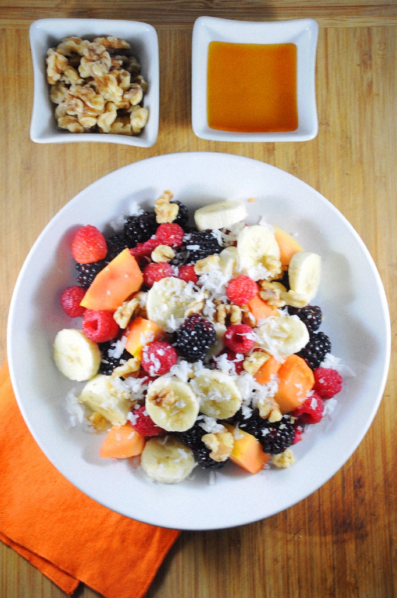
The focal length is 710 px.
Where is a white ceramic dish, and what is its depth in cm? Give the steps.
Pixel: (339, 323)
Opposite edges: (25, 418), (372, 263)
Apparent size = √((372 - 25)² + (418 - 263)²) = 380 px
Actual size ≈ 23.5 cm
Distance = focal length × actual size / apparent size = 710 × 23.5 / 380 = 43.9 cm
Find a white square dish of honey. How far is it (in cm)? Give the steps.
Pixel: (254, 80)
Opposite edges: (192, 68), (314, 90)
Apparent size = √((314 - 192)² + (90 - 68)²) = 124 px
Actual size ≈ 8.0 cm
Distance = focal length × actual size / apparent size = 710 × 8.0 / 124 = 45.8 cm
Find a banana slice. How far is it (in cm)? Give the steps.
Pixel: (170, 302)
Opposite edges: (155, 323), (184, 280)
Apparent size = √((184 - 155)² + (323 - 280)²) = 52 px
Actual size ≈ 3.1 cm
Distance = focal length × actual size / apparent size = 710 × 3.1 / 52 = 42.3 cm
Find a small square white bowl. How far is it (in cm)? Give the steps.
Pixel: (91, 30)
Opposite edges: (34, 86), (157, 63)
Apparent size = √((157 - 34)² + (86 - 63)²) = 125 px
Actual size ≈ 7.8 cm
Distance = focal length × actual size / apparent size = 710 × 7.8 / 125 = 44.3 cm
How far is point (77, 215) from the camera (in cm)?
43.7
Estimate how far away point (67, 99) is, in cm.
44.0
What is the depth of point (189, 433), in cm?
42.8
